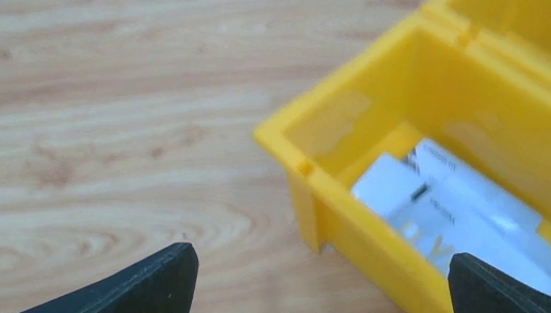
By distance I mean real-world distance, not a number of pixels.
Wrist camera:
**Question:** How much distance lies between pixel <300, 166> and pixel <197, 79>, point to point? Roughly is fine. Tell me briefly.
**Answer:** ~180 millimetres

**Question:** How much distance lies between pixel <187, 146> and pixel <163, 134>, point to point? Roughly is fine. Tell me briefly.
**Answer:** ~22 millimetres

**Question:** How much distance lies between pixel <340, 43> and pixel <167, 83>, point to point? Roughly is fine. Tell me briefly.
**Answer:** ~134 millimetres

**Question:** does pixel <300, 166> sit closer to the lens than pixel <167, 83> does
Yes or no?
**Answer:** Yes.

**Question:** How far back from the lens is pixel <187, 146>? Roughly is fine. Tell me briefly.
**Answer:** Roughly 320 millimetres from the viewpoint.

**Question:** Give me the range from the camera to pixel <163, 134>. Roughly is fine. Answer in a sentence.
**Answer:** It's roughly 330 millimetres from the lens.

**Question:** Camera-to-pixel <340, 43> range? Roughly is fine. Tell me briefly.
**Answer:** 360 millimetres or so.

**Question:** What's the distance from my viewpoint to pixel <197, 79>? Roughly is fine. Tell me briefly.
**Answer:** Maybe 357 millimetres.

